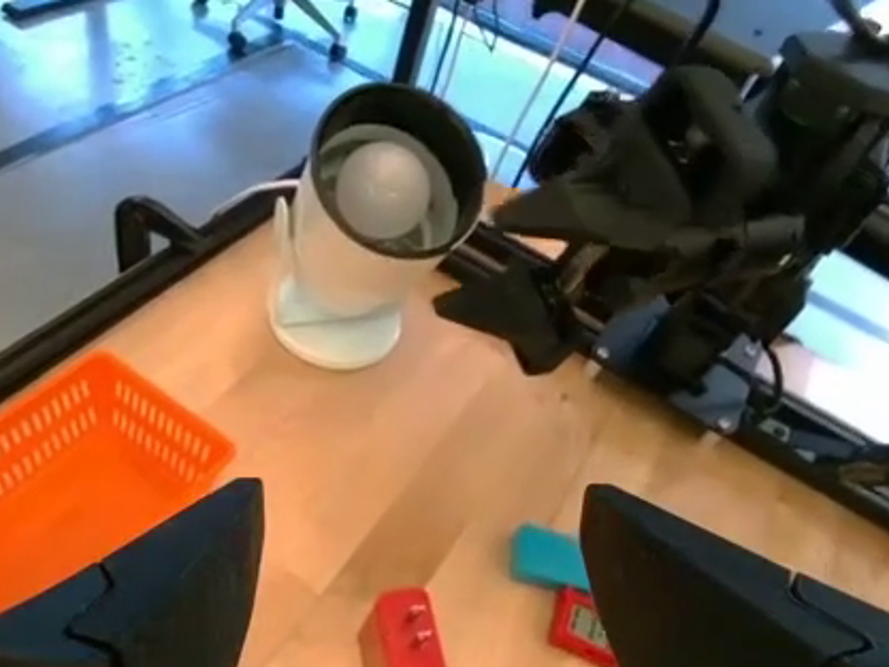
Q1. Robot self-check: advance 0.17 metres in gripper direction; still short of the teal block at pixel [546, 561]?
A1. Yes

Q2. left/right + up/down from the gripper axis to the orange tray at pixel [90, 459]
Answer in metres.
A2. Left: 0.177 metres / down: 0.132 metres

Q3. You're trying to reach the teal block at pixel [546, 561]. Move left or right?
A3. Right

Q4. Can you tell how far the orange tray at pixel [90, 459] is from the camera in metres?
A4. 0.431 metres

